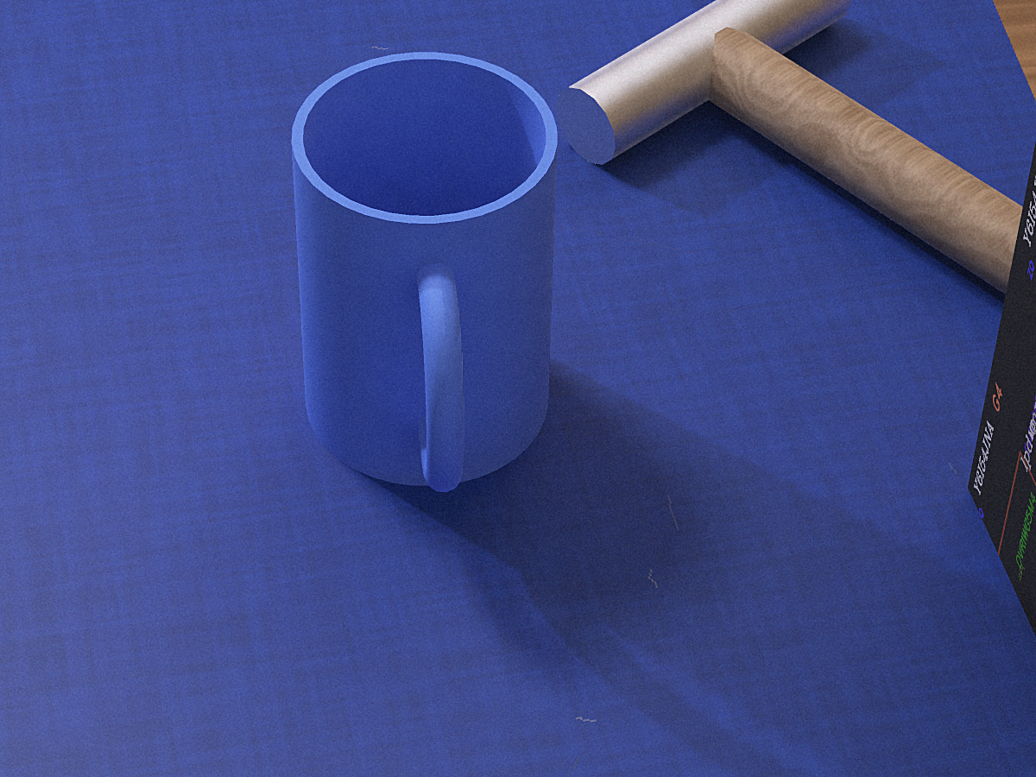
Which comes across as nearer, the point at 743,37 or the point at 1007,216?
the point at 1007,216

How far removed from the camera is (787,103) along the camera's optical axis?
858 mm

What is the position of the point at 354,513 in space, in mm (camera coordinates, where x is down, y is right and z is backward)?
(35, -46, -764)

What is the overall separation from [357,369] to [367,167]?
6.2cm

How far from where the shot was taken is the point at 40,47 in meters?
0.908

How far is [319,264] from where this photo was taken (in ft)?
2.395

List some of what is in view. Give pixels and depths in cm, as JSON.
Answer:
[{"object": "mug", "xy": [426, 265], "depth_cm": 71.2}]

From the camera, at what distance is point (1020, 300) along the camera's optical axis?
27.97 inches

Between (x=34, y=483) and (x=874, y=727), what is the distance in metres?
0.243

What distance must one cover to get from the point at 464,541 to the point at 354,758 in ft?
0.261

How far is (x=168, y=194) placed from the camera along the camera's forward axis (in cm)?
85.7

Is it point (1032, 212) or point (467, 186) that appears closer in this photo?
point (1032, 212)

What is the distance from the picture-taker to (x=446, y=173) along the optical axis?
2.550 ft

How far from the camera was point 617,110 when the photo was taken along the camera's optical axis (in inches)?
33.62

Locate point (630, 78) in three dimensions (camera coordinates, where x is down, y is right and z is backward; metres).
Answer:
(-0.097, 0.035, -0.860)

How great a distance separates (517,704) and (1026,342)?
162 millimetres

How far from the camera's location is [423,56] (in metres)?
0.749

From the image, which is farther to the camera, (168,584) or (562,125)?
(562,125)
